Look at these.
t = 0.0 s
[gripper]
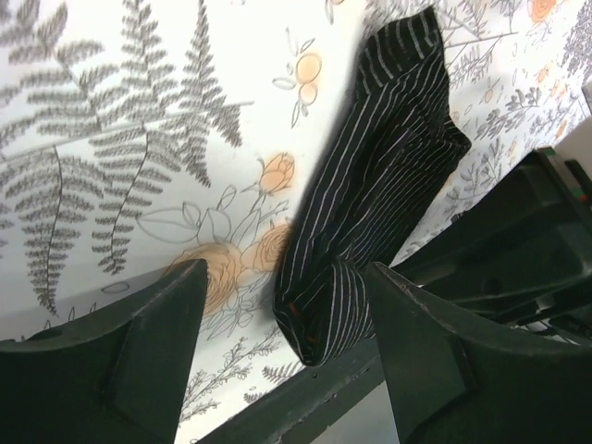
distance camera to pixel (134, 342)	8.2cm
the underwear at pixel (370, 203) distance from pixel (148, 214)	10.7cm
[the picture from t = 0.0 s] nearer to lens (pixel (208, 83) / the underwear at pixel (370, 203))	pixel (208, 83)
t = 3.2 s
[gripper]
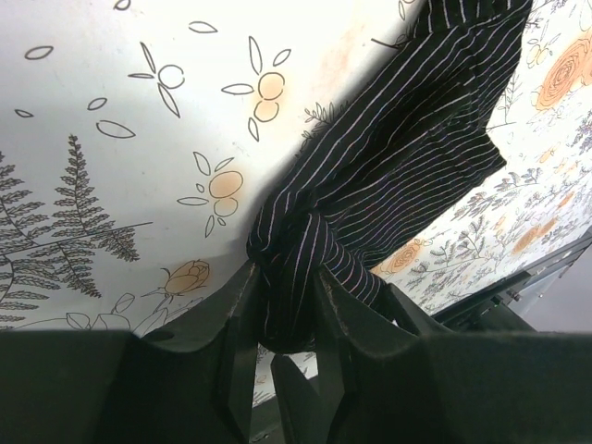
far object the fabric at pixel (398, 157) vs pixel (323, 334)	the fabric at pixel (398, 157)
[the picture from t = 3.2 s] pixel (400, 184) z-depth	15.6cm
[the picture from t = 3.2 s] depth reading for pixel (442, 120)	13.3cm
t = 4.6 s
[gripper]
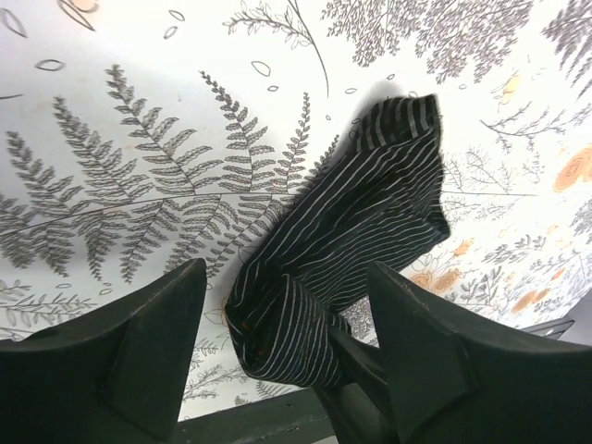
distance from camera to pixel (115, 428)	7.6cm
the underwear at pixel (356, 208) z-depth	18.7cm
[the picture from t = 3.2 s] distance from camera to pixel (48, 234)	10.5cm
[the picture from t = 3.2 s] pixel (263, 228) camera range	14.0cm
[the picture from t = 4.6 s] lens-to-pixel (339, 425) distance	19.7cm
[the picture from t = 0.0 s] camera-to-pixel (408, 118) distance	17.8cm
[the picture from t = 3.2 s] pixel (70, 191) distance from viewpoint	10.1cm
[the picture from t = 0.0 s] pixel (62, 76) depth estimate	9.3cm
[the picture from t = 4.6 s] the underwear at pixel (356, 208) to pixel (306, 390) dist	20.2cm
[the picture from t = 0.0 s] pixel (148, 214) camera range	12.6cm
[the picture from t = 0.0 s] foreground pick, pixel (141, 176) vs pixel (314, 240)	pixel (141, 176)
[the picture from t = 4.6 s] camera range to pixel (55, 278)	14.6cm
